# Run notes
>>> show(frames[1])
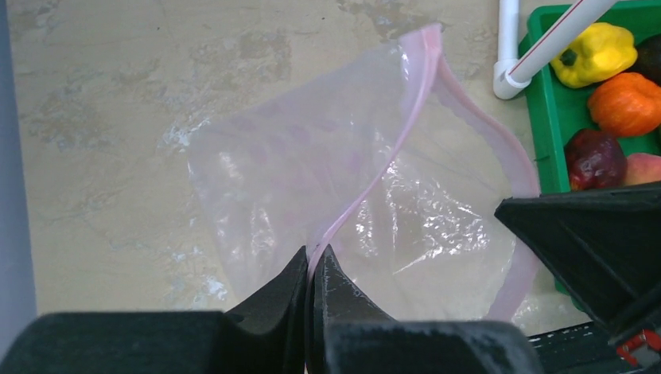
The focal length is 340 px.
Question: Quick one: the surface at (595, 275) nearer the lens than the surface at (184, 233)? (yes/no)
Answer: Yes.

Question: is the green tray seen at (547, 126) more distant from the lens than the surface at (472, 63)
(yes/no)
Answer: No.

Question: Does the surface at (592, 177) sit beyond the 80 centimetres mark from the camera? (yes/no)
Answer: No.

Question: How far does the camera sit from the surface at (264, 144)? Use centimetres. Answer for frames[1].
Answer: 46.5

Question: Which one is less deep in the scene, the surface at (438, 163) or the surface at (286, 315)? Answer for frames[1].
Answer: surface at (286, 315)

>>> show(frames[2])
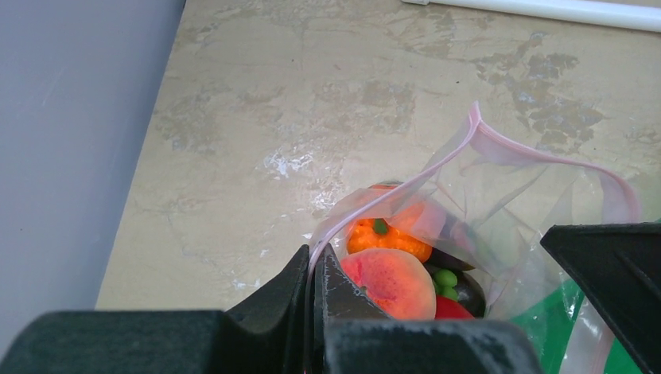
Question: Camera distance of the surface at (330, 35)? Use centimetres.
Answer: 52.2

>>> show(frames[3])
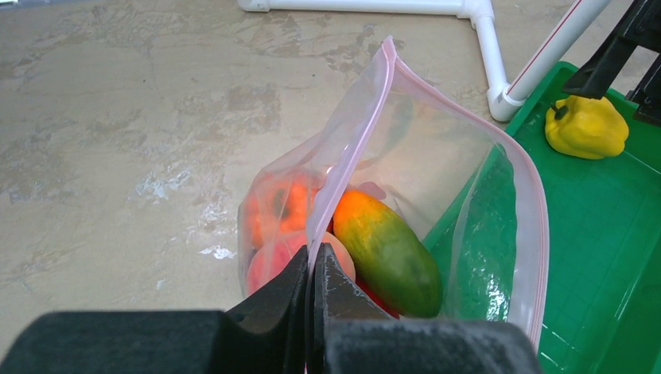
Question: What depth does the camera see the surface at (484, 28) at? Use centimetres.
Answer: 50.7

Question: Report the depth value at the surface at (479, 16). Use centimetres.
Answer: 51.9

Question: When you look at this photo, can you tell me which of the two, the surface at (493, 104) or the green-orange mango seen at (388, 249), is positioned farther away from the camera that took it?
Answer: surface at (493, 104)

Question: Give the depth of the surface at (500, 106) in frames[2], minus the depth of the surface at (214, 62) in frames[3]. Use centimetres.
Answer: -6.8

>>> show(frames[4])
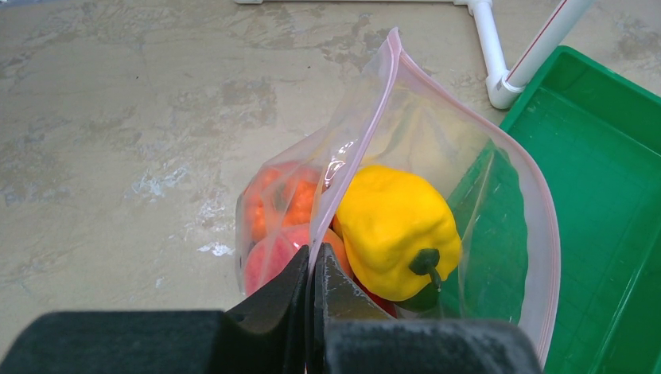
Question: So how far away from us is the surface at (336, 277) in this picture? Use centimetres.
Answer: 10.1

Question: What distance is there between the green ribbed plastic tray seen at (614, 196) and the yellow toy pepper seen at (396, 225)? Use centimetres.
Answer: 39.7

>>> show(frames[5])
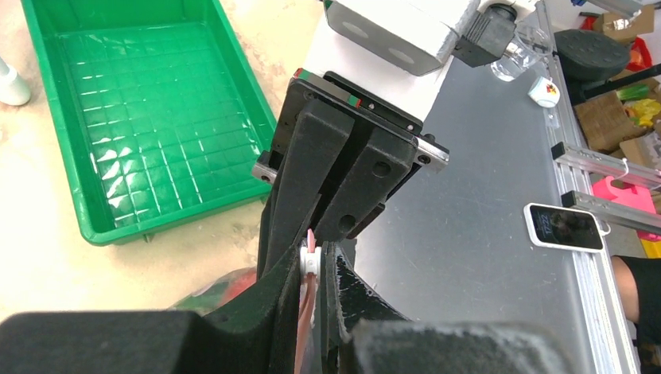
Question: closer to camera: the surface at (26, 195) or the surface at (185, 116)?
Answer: surface at (26, 195)

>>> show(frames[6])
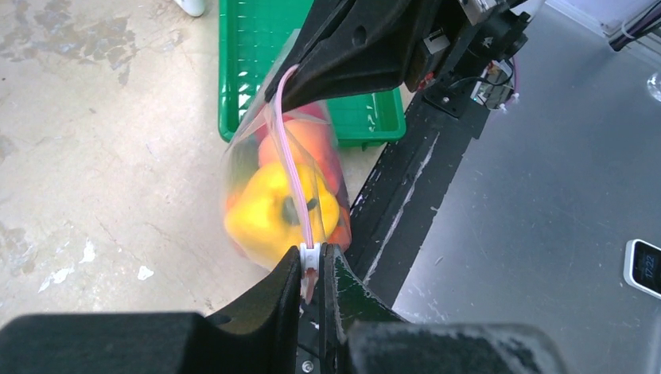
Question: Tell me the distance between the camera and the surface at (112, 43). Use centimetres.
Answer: 49.7

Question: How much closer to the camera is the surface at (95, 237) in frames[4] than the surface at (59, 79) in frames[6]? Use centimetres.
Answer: 7.0

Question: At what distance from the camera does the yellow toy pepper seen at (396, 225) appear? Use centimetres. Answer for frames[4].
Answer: 19.7

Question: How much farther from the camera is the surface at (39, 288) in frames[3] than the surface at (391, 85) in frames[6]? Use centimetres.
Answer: 17.3

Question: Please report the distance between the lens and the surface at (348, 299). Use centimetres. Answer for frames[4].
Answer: 8.5

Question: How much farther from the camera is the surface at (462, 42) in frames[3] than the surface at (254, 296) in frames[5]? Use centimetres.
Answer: 44.6

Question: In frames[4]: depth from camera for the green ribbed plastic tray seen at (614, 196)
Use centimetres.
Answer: 42.7

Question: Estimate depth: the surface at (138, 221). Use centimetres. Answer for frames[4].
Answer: 40.6

